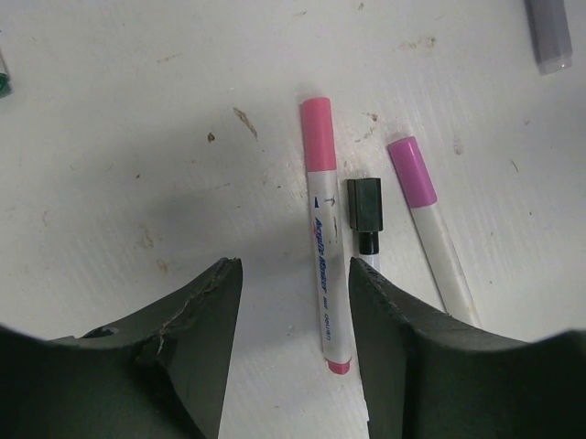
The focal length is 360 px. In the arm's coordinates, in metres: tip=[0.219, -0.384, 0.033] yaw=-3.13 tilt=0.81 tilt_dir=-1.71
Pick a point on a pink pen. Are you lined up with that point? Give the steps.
Pink pen: at (316, 110)
Going straight down, the gripper lands at: (289, 260)
Gap right in the picture ≈ 0.011 m
Gap up in the picture ≈ 0.066 m
Picture right, in the arm's axes = (cos(yaw), sin(yaw)) = (cos(-3.13), sin(-3.13)) = (-1.000, -0.012)
Picture up, in the arm's axes = (-sin(yaw), cos(yaw)) = (0.012, -1.000)
Move = gap right × picture right + gap up × picture up = 0.011 × (-1.000, -0.012) + 0.066 × (0.012, -1.000) = (-0.010, -0.066) m
Target = tip + move = (0.219, -0.384) + (-0.010, -0.066) = (0.209, -0.450) m
Distance to move = √((-0.010)² + (-0.066)²) = 0.067 m
Lined up (within 0.02 m)? 0.067 ≥ 0.02, so no
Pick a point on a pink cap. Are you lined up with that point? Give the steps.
Pink cap: at (417, 189)
Going straight down, the gripper lands at: (289, 260)
Gap right in the picture ≈ 0.056 m
Gap up in the picture ≈ 0.032 m
Picture right, in the arm's axes = (cos(yaw), sin(yaw)) = (cos(-3.13), sin(-3.13)) = (-1.000, -0.012)
Picture up, in the arm's axes = (-sin(yaw), cos(yaw)) = (0.012, -1.000)
Move = gap right × picture right + gap up × picture up = 0.056 × (-1.000, -0.012) + 0.032 × (0.012, -1.000) = (-0.056, -0.033) m
Target = tip + move = (0.219, -0.384) + (-0.056, -0.033) = (0.163, -0.417) m
Distance to move = √((-0.056)² + (-0.033)²) = 0.065 m
Lined up (within 0.02 m)? 0.065 ≥ 0.02, so no
